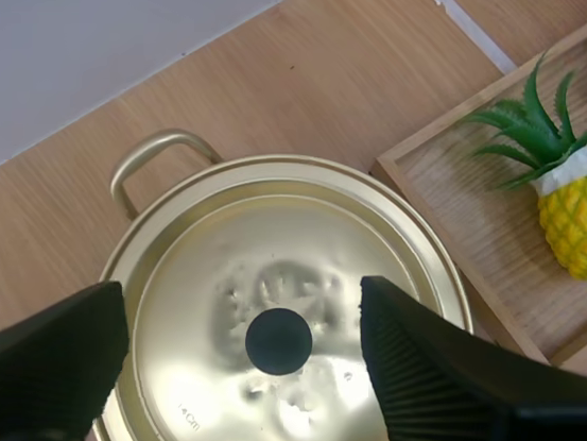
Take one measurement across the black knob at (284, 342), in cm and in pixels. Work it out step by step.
Actual span ≈ 2.7 cm
Opposite edges: (245, 342), (312, 342)
Span in pixels = 312 − 245 = 67 px
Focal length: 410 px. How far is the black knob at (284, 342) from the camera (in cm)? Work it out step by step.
Depth = focal length × actual span ÷ span in pixels = 410 × 2.7 ÷ 67 = 16.5 cm
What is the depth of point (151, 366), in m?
0.184
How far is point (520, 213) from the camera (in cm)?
26.1
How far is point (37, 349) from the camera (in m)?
0.078
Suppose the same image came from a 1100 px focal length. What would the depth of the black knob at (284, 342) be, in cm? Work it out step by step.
Depth = focal length × actual span ÷ span in pixels = 1100 × 2.7 ÷ 67 = 44.3 cm
